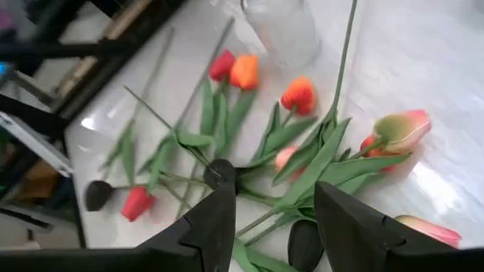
If the leaf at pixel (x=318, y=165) slid a bit leftward in the camera's view, would the room between it and the gripper become smaller or larger? smaller
Which way, rightward or leftward in the camera's view, must the leaf be slid to knock into the pink tulip at pixel (x=453, y=236)? rightward
If this photo were printed on clear film and viewed from the front, would the pink tulip at pixel (x=453, y=236) be on the left or right of the black tulip at pixel (x=305, y=250)? right
